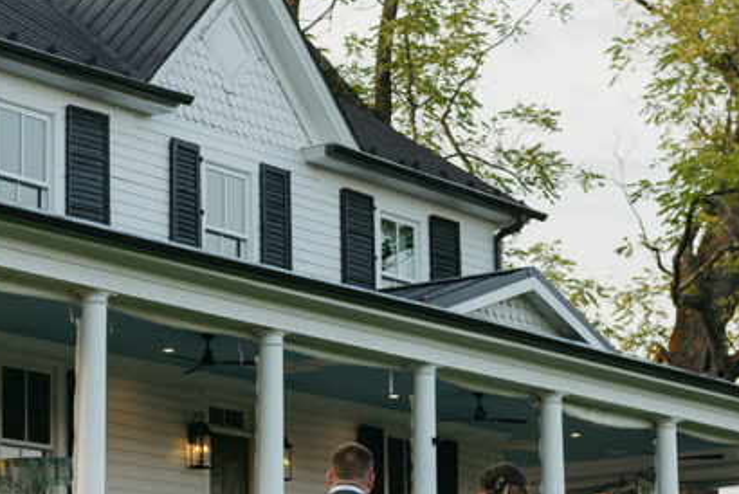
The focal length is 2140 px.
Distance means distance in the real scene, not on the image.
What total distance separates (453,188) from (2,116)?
335 inches

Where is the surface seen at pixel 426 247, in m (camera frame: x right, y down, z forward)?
(0.79, 0.02, 29.88)

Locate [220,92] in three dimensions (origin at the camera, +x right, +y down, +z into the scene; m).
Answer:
(-1.83, -1.89, 26.34)

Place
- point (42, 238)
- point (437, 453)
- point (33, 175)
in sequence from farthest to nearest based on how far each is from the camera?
1. point (437, 453)
2. point (33, 175)
3. point (42, 238)

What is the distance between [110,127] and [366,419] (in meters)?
5.87

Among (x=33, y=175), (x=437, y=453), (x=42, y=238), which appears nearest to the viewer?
(x=42, y=238)

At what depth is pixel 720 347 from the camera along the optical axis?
114 feet

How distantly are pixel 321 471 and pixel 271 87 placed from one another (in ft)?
16.3

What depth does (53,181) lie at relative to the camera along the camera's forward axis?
2340 centimetres

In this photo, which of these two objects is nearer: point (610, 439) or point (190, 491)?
point (190, 491)

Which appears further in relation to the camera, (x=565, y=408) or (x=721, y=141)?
(x=721, y=141)

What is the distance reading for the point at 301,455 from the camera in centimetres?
2696

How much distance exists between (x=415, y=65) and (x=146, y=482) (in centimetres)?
1537

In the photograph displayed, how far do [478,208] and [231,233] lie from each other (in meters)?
5.74

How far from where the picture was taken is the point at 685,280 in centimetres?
3441

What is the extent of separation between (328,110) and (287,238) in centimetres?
195

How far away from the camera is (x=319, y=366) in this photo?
2394 cm

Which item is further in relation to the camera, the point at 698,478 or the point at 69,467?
the point at 698,478

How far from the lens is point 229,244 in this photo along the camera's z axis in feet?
85.5

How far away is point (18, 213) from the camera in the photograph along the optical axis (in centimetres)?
1885

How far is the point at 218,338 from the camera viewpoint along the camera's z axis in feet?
76.8

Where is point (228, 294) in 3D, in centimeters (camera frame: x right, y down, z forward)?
(-140, 47, 2116)

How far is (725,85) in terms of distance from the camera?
3448cm
